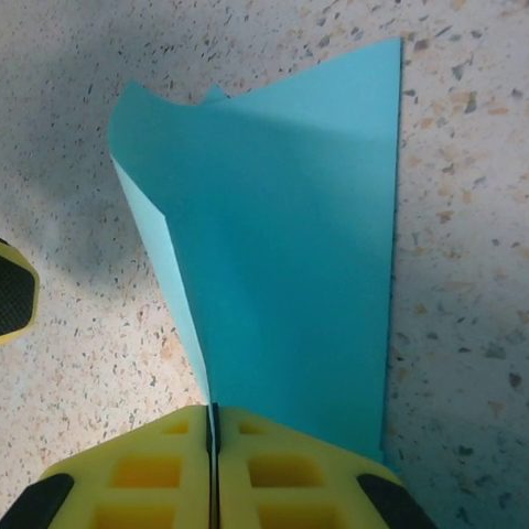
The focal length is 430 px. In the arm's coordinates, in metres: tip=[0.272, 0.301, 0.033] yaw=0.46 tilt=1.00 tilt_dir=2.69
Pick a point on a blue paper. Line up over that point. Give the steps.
Blue paper: at (268, 181)
Where the gripper would land: (281, 422)
Error right in the picture ~ 0.002 m
Error up in the picture ~ 0.067 m
Picture right, in the arm's axes = (cos(yaw), sin(yaw)) = (cos(0.46), sin(0.46)) = (0.896, 0.444)
Picture up, in the arm's axes = (-sin(yaw), cos(yaw)) = (-0.444, 0.896)
Move = error right * picture right + error up * picture up = 0.002 * (0.896, 0.444) + 0.067 * (-0.444, 0.896) = (-0.028, 0.061) m
Target = tip + move = (0.272, 0.301) + (-0.028, 0.061) = (0.244, 0.362) m
Distance to move = sqrt((-0.028)**2 + 0.061**2) = 0.067 m
Already lined up (within 0.02 m)? 0.067 >= 0.02, so no
